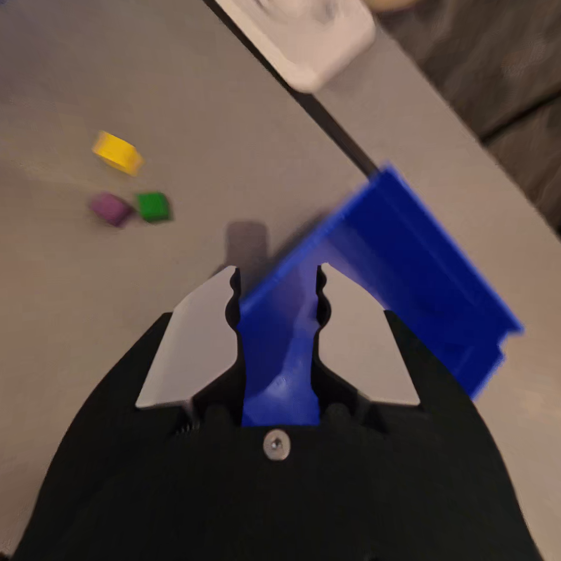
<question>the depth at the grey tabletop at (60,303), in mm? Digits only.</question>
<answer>254</answer>
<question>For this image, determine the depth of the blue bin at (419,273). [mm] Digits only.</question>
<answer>282</answer>
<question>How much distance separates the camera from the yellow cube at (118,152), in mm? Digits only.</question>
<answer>246</answer>
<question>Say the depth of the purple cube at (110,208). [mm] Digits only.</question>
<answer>243</answer>
